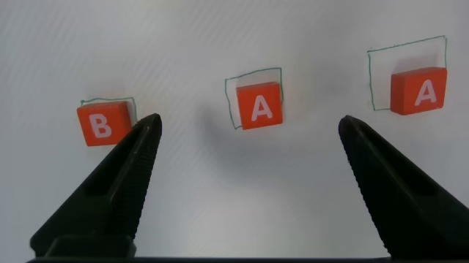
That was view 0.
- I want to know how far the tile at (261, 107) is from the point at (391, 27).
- The straight-line distance between the tile at (261, 107) and the point at (391, 27) is 109 millimetres.
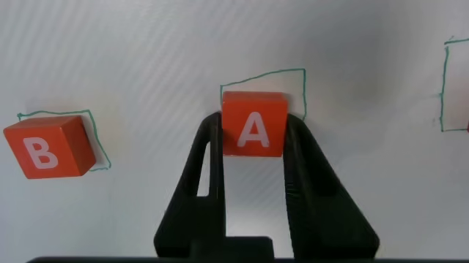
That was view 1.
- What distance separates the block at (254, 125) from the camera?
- From the look of it, the block at (254, 125) is 110 millimetres from the camera.
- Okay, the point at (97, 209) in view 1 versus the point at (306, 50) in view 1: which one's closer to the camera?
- Between the point at (97, 209) in view 1 and the point at (306, 50) in view 1, the one that comes first in depth is the point at (306, 50) in view 1.
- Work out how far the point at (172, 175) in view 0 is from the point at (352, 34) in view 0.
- The distance from the point at (172, 175) in view 0 to the point at (352, 34) in view 0 is 176 millimetres.
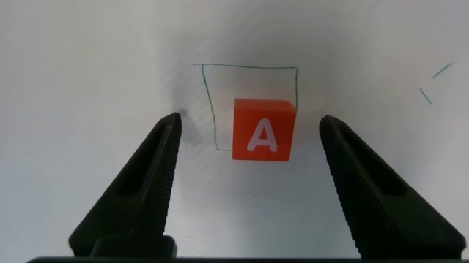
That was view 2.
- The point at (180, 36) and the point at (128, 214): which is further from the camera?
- In terms of distance to the camera, between the point at (180, 36) and the point at (128, 214) the larger belongs to the point at (180, 36).
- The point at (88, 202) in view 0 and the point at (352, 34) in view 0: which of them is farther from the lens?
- Of the point at (88, 202) in view 0 and the point at (352, 34) in view 0, the one farther from the camera is the point at (352, 34) in view 0.
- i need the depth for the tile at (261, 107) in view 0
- Looking through the camera, the tile at (261, 107) in view 0 is about 167 millimetres away.
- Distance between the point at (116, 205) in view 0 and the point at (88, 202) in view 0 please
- The point at (116, 205) in view 0 and the point at (88, 202) in view 0 are 8 millimetres apart.
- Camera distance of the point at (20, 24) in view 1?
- The camera is separated from the point at (20, 24) in view 1 by 107 millimetres.
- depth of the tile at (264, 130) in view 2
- The range from the camera to the tile at (264, 130) in view 2 is 116 millimetres.
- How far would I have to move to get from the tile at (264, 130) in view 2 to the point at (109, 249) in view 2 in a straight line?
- Between the tile at (264, 130) in view 2 and the point at (109, 249) in view 2, the distance is 79 millimetres.
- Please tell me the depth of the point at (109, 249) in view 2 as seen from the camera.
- From the look of it, the point at (109, 249) in view 2 is 61 millimetres from the camera.
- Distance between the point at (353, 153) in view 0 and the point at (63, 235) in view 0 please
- Going straight from the point at (353, 153) in view 0 to the point at (63, 235) in view 0 covers 113 millimetres.
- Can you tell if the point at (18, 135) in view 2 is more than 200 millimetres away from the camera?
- nope
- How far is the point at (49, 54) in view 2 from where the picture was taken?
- The depth of the point at (49, 54) in view 2 is 119 millimetres.
